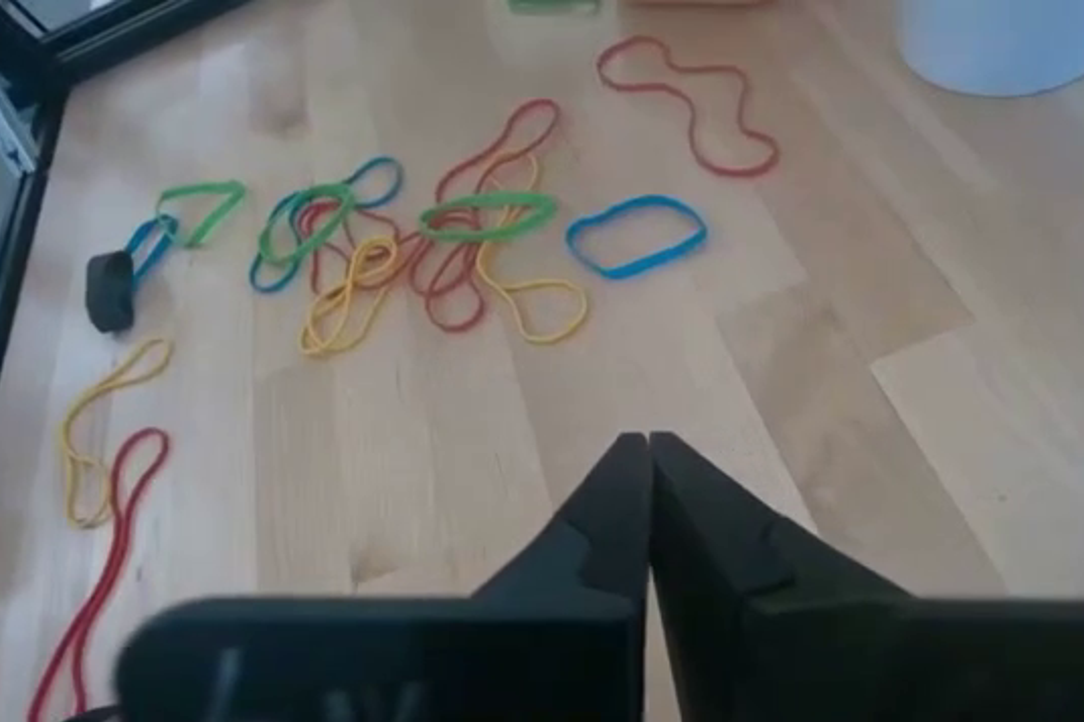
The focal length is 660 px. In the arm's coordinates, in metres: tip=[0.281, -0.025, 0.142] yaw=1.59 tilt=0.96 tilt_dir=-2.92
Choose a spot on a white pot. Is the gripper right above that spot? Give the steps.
White pot: pixel (985, 47)
Going straight down, the gripper lands at: (732, 635)
Offset right in the picture ≈ 0.146 m
Offset up in the picture ≈ 0.234 m
Picture right, in the arm's axes = (cos(yaw), sin(yaw)) = (cos(1.59), sin(1.59)) = (-0.019, 1.000)
Picture up, in the arm's axes = (-sin(yaw), cos(yaw)) = (-1.000, -0.019)
Move = offset right × picture right + offset up × picture up = 0.146 × (-0.019, 1.000) + 0.234 × (-1.000, -0.019) = (-0.237, 0.142) m
New position = tip + move = (0.281, -0.025) + (-0.237, 0.142) = (0.044, 0.117) m
Length of the move = √((-0.237)² + 0.142²) = 0.276 m
Lined up (within 0.02 m)? 0.276 ≥ 0.02, so no
